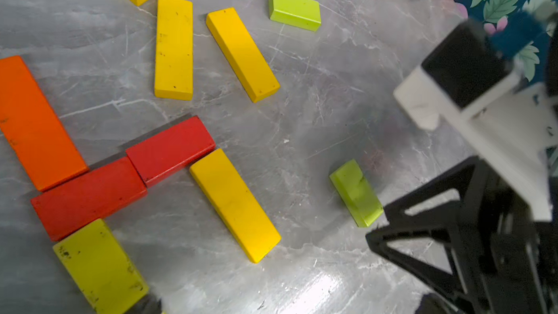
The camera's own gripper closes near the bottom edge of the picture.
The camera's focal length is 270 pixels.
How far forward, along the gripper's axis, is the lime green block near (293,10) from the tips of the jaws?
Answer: 27.8 cm
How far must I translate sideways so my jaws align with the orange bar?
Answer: 17.9 cm left
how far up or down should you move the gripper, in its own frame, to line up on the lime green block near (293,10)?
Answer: 9.0 cm up
